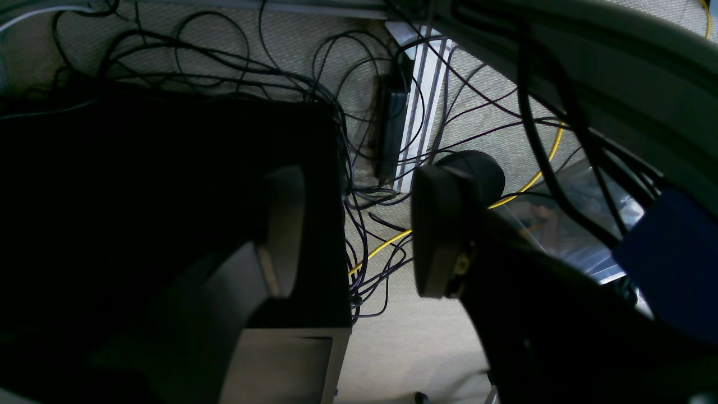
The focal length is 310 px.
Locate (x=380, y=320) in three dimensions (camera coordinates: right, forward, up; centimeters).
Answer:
(5.3, 107.1, -40.5)

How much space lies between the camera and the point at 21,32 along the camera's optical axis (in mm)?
509

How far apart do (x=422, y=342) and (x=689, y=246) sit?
1166mm

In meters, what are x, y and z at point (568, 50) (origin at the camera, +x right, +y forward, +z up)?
(0.134, 0.199, 0.102)

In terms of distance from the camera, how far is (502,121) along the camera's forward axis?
26.35 inches

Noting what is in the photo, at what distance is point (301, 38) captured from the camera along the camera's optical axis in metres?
0.542

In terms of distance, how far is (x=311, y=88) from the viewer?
23.40 inches

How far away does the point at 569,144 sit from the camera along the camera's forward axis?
706 mm

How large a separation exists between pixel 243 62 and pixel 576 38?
53.6 cm

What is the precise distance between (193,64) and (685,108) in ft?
2.170

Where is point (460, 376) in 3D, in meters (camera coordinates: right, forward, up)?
(0.425, 1.352, -0.764)

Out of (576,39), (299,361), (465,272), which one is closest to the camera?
(465,272)

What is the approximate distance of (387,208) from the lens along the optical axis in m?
0.755

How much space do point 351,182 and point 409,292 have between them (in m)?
0.477

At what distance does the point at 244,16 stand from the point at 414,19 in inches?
11.30

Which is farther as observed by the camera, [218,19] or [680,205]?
[218,19]

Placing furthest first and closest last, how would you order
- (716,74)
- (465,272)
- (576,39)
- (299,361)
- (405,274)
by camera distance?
(405,274), (299,361), (576,39), (716,74), (465,272)

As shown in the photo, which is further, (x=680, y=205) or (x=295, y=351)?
(x=295, y=351)

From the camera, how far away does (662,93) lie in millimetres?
147

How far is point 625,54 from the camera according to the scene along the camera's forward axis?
0.538 ft

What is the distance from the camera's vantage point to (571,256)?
64.2 centimetres

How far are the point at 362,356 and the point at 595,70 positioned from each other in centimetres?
124.5

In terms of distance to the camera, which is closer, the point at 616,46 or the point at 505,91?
the point at 616,46
